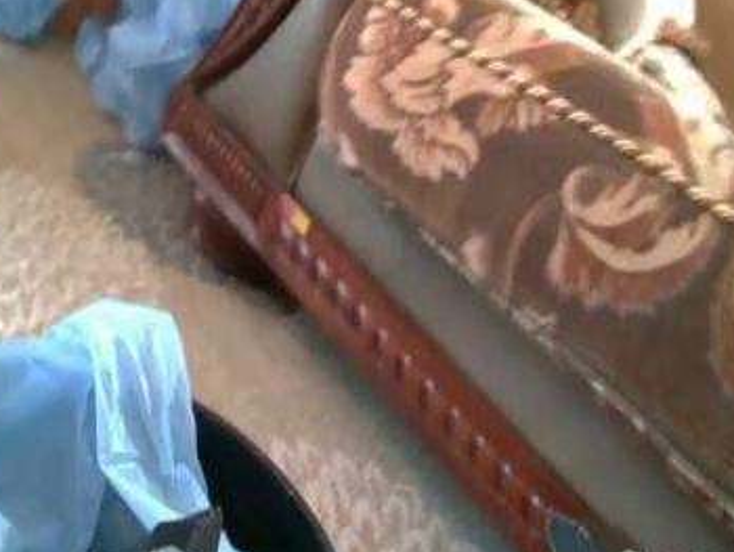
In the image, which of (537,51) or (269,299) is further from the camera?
(269,299)

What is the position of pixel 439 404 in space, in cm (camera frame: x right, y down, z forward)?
(8.6, 11.6, 82.3)

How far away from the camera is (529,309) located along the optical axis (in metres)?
0.685

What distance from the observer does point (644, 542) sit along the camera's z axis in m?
0.711

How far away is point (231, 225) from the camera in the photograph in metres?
1.063

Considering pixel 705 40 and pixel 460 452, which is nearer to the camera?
pixel 460 452

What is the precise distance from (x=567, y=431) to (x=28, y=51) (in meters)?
1.109

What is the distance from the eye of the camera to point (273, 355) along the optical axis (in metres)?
0.981

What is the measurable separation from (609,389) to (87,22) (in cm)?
114.7

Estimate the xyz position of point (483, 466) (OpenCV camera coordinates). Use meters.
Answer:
(0.134, 0.166, 0.791)

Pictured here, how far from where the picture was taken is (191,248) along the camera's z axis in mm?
1079

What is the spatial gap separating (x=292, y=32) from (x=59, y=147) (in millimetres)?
431

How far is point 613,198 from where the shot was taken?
64.7cm

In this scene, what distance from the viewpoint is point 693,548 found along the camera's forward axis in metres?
0.678

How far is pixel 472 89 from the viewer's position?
28.47 inches

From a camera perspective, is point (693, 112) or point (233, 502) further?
point (693, 112)

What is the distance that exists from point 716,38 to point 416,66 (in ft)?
3.047

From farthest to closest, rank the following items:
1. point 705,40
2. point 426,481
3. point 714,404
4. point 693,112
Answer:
point 705,40 > point 426,481 > point 693,112 > point 714,404

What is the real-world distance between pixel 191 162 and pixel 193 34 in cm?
29.3

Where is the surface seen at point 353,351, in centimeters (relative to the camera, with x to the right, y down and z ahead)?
(-1.9, 7.5, 90.2)

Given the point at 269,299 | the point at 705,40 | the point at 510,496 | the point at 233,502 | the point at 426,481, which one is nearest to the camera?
the point at 233,502

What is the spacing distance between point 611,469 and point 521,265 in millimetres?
195

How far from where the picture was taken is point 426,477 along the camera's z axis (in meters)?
0.947
